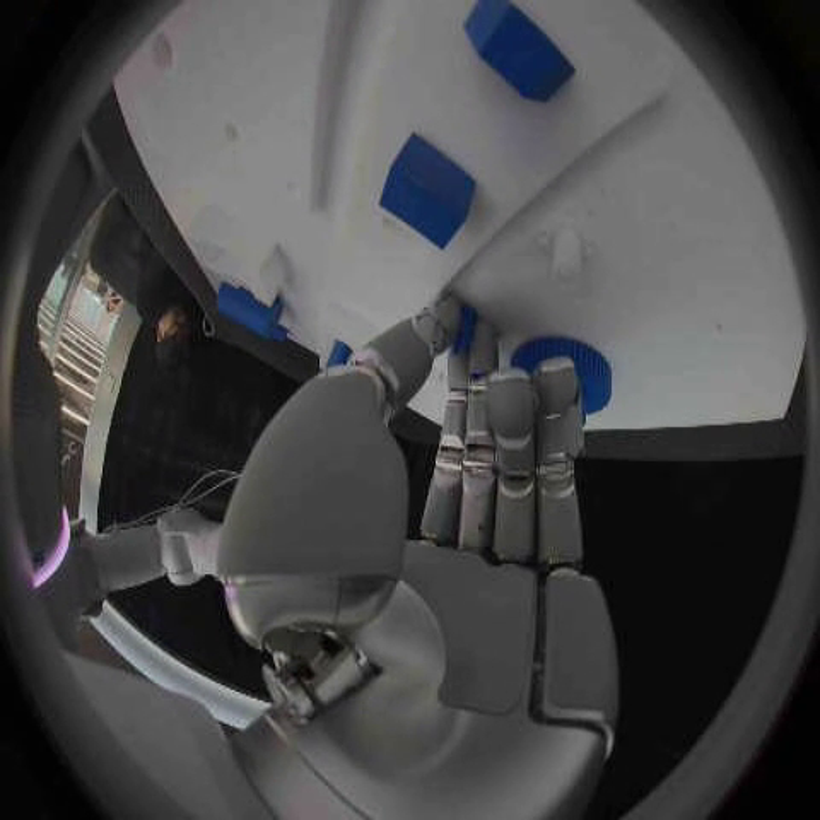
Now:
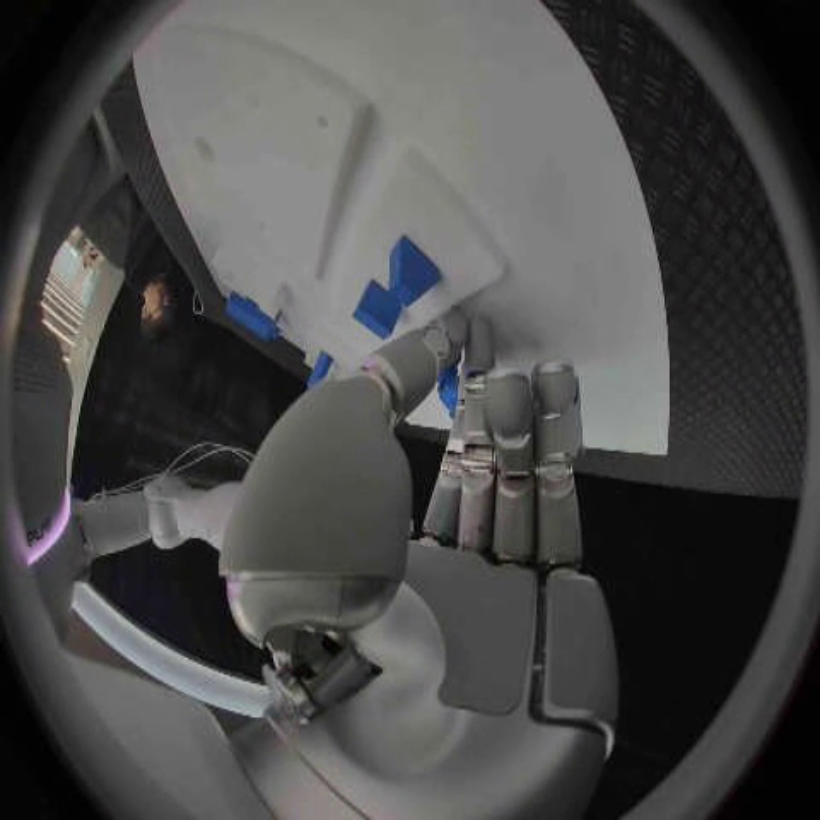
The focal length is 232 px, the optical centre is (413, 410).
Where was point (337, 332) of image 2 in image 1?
[354, 308]
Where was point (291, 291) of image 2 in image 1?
[287, 257]
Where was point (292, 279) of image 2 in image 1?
[286, 232]
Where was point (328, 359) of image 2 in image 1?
[346, 350]
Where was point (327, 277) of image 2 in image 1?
[330, 201]
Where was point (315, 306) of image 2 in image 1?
[320, 271]
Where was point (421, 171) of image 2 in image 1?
out of view
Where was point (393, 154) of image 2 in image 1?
out of view
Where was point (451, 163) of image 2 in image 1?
out of view
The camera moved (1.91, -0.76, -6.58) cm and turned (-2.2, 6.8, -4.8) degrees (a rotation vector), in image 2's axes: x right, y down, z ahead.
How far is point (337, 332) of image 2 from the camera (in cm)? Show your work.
Match in image 1: (354, 308)
Lens distortion: too large to triangulate
Estimated depth ≈ 21.1 cm
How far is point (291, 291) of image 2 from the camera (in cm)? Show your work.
Match in image 1: (287, 257)
Lens distortion: too large to triangulate
Estimated depth ≈ 17.8 cm
